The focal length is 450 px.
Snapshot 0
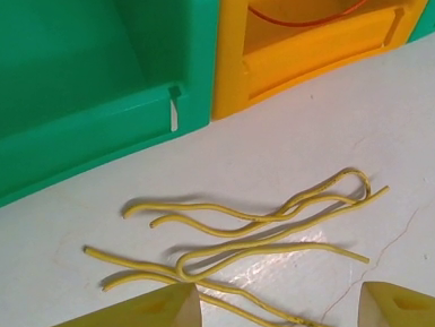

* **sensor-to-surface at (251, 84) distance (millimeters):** 178
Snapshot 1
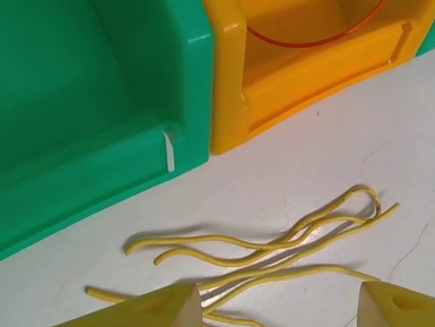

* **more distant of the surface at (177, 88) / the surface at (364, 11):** surface at (364, 11)
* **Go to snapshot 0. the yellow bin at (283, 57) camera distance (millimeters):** 179
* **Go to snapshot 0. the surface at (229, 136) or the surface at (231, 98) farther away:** surface at (229, 136)
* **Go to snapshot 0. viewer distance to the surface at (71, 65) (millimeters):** 190
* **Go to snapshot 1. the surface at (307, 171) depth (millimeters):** 230
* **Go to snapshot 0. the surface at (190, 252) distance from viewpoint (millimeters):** 214
